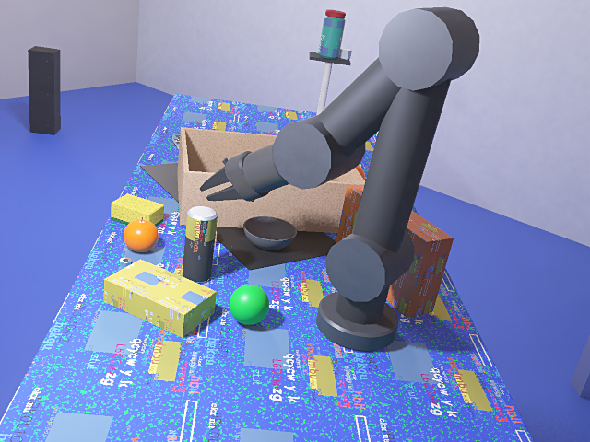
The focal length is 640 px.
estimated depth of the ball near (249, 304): 1.037 meters
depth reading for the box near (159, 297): 1.028 meters
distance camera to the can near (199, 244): 1.131 meters
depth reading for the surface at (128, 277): 1.068 meters
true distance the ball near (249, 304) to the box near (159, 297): 0.143 meters
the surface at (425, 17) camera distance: 0.837 meters
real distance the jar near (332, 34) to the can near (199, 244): 0.912 meters
